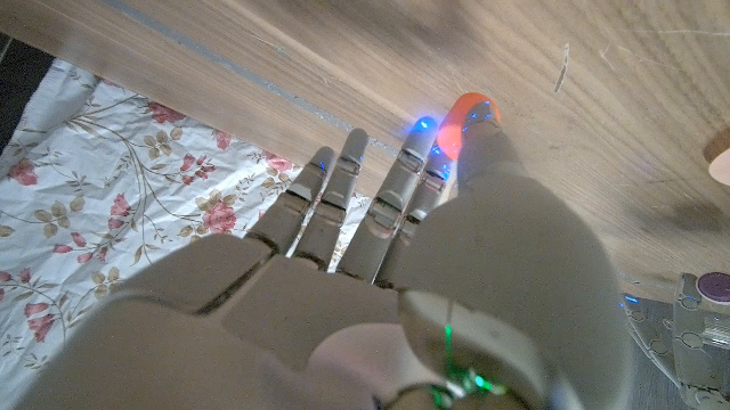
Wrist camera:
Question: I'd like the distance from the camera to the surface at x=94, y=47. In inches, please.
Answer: Estimated at 12.2 inches.

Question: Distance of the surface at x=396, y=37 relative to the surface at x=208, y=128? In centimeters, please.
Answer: I get 43.9 centimeters.

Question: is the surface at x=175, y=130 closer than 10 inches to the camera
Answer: No.

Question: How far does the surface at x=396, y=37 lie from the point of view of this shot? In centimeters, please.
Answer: Around 16.7 centimeters.

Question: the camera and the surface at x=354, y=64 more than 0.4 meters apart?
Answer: No.

